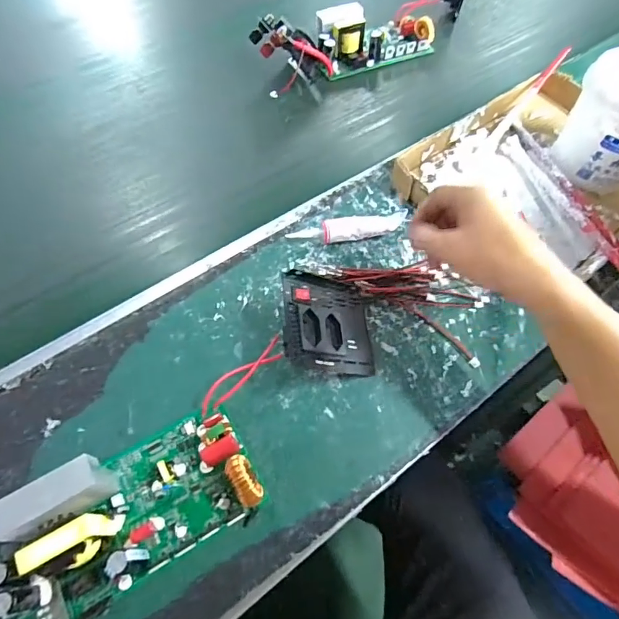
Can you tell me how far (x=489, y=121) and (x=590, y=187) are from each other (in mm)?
158

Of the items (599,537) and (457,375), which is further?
(599,537)

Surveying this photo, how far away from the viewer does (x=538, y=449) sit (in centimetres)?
81.1

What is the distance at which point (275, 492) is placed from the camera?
1.237 ft

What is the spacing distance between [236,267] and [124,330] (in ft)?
0.411

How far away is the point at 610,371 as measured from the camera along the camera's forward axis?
28.2cm

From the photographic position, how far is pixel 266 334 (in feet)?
1.456

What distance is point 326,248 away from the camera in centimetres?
49.3

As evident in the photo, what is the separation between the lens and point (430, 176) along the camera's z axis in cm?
54.3

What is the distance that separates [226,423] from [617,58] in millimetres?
560

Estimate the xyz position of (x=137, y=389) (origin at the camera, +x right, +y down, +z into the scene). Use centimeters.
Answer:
(-15.4, 7.1, 41.3)

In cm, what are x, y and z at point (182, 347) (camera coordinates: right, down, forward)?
(-12.1, 3.5, 43.6)

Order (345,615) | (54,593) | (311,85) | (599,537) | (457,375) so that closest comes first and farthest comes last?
(54,593) < (457,375) < (345,615) < (311,85) < (599,537)

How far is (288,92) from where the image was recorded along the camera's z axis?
25.67 inches

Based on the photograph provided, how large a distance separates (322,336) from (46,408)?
252 millimetres

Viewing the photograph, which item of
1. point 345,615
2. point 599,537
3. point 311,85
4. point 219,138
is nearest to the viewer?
point 345,615

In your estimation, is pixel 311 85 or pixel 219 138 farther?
pixel 219 138

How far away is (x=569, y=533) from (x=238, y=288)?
722 mm

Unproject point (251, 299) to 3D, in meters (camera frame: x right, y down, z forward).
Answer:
(-0.059, -0.011, 0.462)

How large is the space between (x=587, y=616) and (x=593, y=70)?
75.3 centimetres

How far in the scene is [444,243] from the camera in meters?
0.345

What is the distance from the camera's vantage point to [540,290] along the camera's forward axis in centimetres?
30.2
